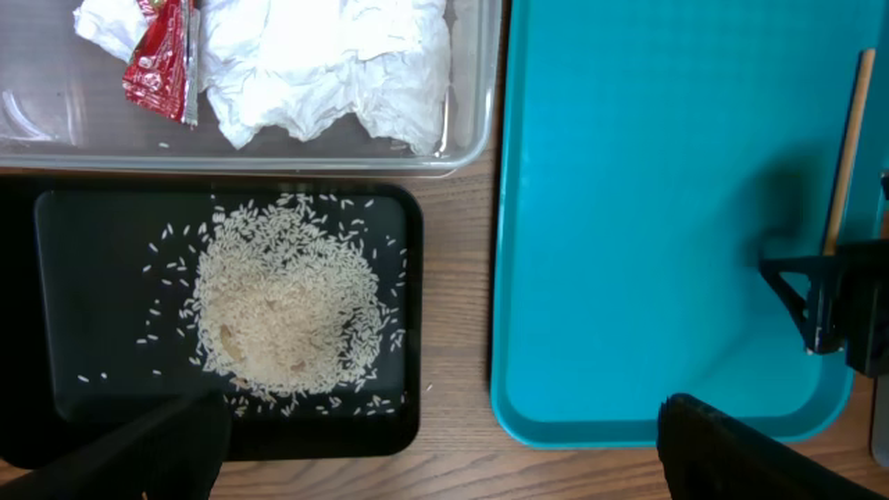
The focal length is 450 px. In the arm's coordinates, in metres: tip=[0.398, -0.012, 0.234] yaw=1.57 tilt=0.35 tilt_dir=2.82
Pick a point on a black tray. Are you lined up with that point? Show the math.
Black tray: at (60, 411)
Spot straight below the gripper: (407, 256)
Offset right in the image ≈ -0.249 m
Offset up in the image ≈ -0.111 m
Image right, in the arm's axes = (cos(yaw), sin(yaw)) = (cos(1.57), sin(1.57)) = (0.001, 1.000)
Image up, in the arm's axes = (-sin(yaw), cos(yaw)) = (-1.000, 0.001)
Move = offset right × image right + offset up × image up = -0.249 × (0.001, 1.000) + (-0.111) × (-1.000, 0.001) = (0.111, -0.249) m
Target = tip + move = (0.398, -0.012) + (0.111, -0.249) = (0.509, -0.261) m
Distance to move = √(0.111² + (-0.249)²) = 0.273 m
Lined up (within 0.02 m)? 0.273 ≥ 0.02, so no
